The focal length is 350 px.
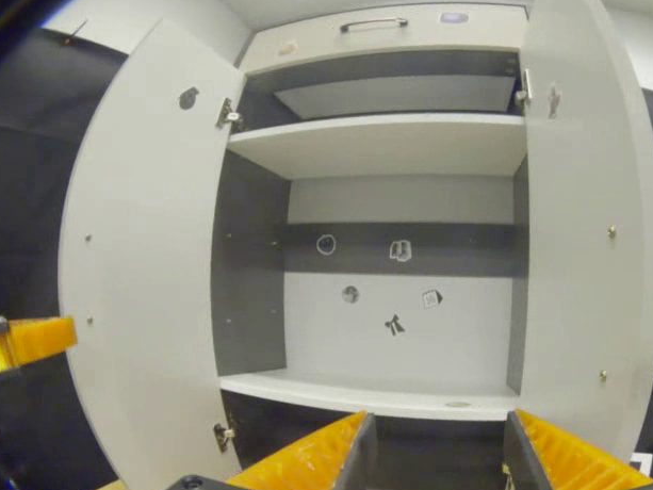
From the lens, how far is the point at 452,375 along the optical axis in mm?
651

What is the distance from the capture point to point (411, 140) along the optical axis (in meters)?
0.494

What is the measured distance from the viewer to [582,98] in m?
0.188

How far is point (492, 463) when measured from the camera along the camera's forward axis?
471 mm

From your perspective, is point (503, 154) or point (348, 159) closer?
point (503, 154)

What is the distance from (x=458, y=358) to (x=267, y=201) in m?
0.566

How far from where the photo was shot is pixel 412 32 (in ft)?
1.483

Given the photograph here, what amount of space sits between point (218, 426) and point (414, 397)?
14.33 inches

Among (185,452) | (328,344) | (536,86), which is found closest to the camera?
(536,86)

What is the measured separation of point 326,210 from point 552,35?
621 mm

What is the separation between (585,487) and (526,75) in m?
0.511

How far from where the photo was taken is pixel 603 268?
160 mm

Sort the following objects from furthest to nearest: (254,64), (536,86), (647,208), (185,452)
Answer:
(254,64) > (185,452) > (536,86) > (647,208)

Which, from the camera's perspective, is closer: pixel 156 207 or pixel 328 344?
pixel 156 207

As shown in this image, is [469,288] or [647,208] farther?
[469,288]

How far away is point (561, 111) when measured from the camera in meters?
0.239

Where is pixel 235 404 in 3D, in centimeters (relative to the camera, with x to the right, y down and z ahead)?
(-19.4, 32.3, 57.0)

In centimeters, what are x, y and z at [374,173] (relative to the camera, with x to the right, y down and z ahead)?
(9.4, -17.3, 70.6)

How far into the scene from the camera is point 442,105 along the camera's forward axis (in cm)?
63.8

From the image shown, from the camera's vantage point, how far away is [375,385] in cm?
61.9

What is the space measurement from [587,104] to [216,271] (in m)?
0.592

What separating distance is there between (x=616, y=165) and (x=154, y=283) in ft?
1.785

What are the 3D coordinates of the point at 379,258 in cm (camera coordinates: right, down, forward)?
(11.6, 3.3, 74.0)
